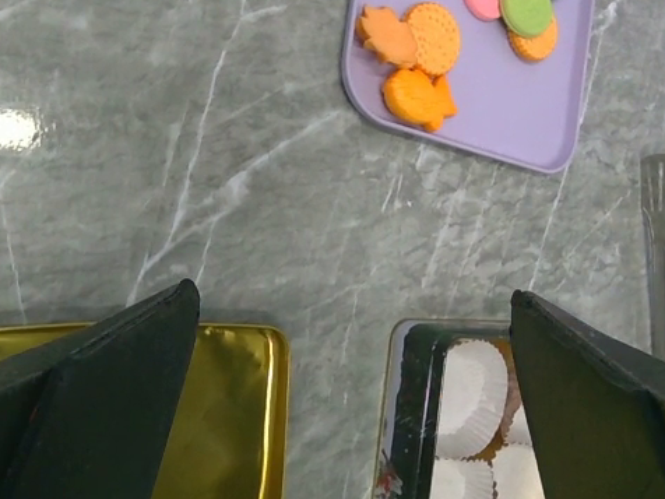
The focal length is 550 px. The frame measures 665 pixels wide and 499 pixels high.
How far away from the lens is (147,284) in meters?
0.293

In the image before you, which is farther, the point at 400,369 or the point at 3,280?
the point at 400,369

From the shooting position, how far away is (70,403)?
92 millimetres

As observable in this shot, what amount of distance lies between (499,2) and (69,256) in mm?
328

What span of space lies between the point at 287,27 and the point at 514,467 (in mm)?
356

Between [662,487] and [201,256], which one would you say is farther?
[201,256]

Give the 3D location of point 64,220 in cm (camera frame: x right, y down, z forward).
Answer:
(-12.9, -1.4, 27.3)

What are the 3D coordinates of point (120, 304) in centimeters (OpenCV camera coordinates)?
(-10.8, 2.8, 28.8)

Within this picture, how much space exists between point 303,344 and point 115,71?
184mm

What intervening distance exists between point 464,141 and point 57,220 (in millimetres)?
262

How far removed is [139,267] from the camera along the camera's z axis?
29.1cm

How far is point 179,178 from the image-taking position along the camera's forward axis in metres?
0.297

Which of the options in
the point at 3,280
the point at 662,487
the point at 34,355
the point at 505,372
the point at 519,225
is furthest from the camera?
the point at 519,225

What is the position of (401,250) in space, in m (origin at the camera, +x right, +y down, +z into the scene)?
(0.047, 0.001, 0.371)

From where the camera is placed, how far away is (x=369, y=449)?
369mm

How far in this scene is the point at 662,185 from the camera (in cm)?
51.9

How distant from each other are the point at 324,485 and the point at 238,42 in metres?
0.275

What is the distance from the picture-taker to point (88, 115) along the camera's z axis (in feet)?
0.899

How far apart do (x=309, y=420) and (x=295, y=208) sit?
0.132 m

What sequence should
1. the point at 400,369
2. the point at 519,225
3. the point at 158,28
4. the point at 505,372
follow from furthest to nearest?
the point at 519,225
the point at 505,372
the point at 400,369
the point at 158,28

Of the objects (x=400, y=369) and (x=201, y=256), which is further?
(x=400, y=369)

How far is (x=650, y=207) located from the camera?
20.10 inches

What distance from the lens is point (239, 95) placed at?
0.309m
